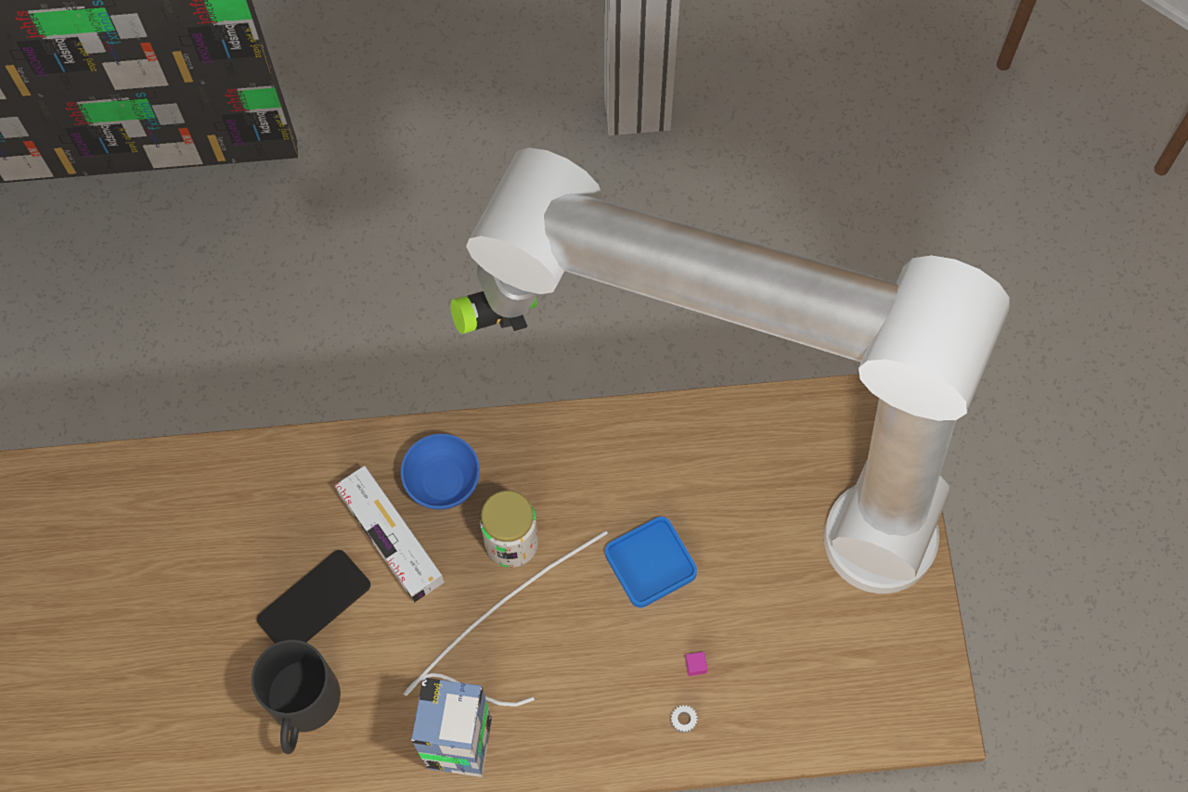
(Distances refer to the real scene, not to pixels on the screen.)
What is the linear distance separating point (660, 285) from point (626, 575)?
556 mm

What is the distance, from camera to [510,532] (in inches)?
83.96

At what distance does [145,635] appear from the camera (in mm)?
2212

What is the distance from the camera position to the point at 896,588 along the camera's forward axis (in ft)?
7.236

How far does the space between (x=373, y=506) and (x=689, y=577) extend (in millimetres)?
413

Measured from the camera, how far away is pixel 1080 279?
338.2 centimetres

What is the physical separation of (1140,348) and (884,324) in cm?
183.4

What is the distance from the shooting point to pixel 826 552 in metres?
2.241

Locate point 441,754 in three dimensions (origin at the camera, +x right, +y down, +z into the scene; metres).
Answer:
(-0.177, 0.417, 2.028)

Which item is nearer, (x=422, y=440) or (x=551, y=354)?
(x=422, y=440)

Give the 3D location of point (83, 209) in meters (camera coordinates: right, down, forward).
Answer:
(-1.007, -0.369, 3.448)

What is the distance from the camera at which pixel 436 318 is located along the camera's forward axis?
335.8 cm

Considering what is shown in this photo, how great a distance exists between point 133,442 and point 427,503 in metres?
0.404

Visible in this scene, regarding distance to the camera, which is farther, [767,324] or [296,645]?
[296,645]

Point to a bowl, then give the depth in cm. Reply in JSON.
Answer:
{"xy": [440, 471], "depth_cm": 228.6}

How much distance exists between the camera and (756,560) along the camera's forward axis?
224.5cm

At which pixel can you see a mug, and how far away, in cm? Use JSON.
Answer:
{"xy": [295, 689], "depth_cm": 218.2}

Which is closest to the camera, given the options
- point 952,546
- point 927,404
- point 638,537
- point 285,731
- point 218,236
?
point 927,404

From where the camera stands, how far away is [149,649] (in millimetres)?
2206
